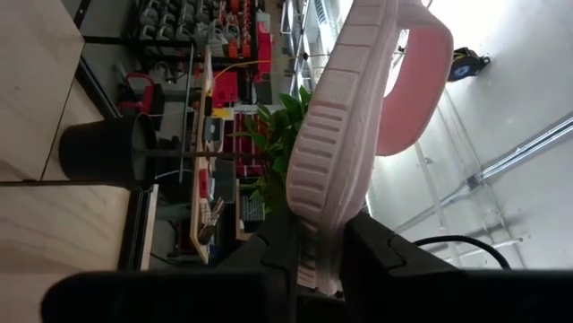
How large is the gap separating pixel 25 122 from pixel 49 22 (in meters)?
0.12

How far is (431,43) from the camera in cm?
13.0

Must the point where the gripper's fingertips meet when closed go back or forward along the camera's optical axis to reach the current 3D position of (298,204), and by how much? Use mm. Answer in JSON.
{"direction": "back", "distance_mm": 22}

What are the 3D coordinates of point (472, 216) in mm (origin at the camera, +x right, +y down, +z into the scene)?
(1665, 473, 2602)

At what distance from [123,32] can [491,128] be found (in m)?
3.37

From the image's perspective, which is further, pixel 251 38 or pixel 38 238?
pixel 251 38

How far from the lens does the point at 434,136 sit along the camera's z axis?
10.275 ft

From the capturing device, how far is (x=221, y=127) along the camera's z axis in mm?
2348

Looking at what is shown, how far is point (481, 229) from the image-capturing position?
249.2 centimetres

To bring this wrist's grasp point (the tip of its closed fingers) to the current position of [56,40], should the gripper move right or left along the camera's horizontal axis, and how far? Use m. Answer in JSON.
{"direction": "left", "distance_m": 0.265}

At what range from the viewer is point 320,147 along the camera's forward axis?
0.280 ft

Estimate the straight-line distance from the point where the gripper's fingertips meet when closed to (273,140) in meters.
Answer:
0.30

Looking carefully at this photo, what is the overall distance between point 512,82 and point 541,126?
1.439ft

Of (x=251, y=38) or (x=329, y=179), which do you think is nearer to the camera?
(x=329, y=179)

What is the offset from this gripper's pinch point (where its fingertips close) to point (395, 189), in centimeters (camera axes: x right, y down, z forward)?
(140.4, 31.7, 372.0)

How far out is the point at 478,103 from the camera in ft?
8.45

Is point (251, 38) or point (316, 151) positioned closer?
point (316, 151)

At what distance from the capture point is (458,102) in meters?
2.80

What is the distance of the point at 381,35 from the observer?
90 mm

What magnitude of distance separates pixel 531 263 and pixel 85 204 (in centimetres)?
267.7

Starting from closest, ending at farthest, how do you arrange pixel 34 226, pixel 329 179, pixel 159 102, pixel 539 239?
pixel 329 179 < pixel 34 226 < pixel 539 239 < pixel 159 102

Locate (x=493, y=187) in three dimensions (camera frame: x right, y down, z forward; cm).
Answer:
(172.2, 19.1, 240.7)

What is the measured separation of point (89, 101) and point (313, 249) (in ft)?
1.67

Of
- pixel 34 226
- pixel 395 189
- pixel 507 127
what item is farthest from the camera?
pixel 395 189

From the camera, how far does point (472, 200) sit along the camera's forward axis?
2619 millimetres

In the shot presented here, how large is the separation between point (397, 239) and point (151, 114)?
280.2 cm

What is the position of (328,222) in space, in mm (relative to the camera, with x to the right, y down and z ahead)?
(12, 17, 86)
